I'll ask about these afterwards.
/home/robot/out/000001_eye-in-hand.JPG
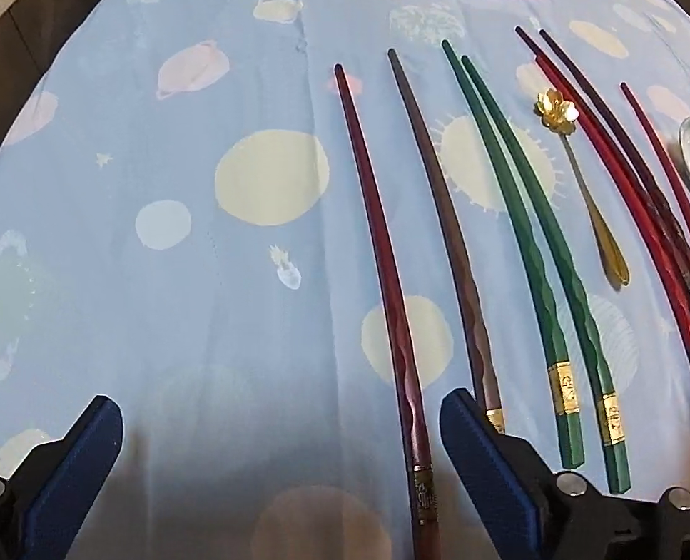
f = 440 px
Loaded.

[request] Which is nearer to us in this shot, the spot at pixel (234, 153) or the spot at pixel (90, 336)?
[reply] The spot at pixel (90, 336).
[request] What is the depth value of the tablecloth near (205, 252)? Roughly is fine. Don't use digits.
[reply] One hundred sixty-six millimetres.
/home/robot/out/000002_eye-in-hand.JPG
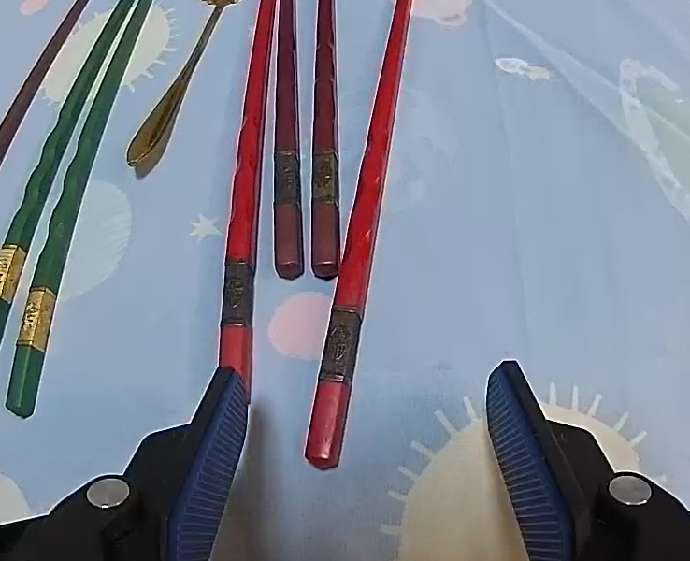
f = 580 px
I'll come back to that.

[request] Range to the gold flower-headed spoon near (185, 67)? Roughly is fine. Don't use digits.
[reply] Two hundred seven millimetres.
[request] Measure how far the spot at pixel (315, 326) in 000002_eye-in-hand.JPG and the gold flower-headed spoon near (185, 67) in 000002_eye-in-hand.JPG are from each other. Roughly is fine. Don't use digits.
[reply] One hundred twenty-one millimetres.
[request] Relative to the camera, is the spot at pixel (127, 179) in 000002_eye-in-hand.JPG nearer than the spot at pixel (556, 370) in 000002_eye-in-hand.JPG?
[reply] Nope.
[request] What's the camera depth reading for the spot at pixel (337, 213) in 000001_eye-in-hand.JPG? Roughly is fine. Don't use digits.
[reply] One hundred seventy-eight millimetres.
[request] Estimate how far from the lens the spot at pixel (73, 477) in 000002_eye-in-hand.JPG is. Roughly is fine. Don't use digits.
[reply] One hundred thirty-eight millimetres.
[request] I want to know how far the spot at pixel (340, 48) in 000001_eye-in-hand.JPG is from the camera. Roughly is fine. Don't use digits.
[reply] Two hundred thirty-two millimetres.
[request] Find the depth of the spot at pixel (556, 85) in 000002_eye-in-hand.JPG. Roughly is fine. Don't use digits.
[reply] One hundred seventy-eight millimetres.
